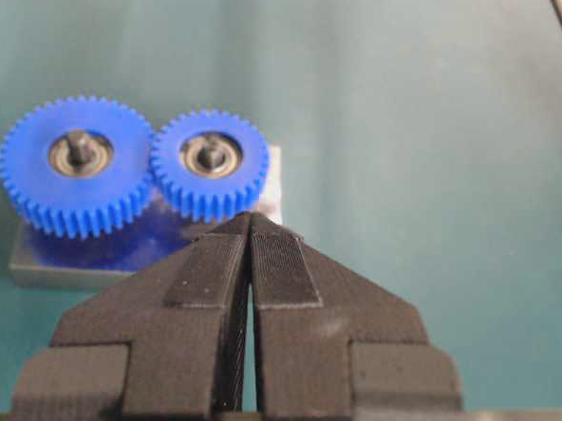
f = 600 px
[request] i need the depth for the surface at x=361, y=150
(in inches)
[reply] 16.5 in
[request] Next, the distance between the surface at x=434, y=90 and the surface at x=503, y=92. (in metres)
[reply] 0.056 m
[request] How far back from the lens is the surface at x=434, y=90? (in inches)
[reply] 18.1 in
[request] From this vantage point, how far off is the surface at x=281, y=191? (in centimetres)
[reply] 39.0 cm
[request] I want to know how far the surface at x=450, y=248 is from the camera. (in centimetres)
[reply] 38.2 cm
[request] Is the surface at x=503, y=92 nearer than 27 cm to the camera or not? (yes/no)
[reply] no
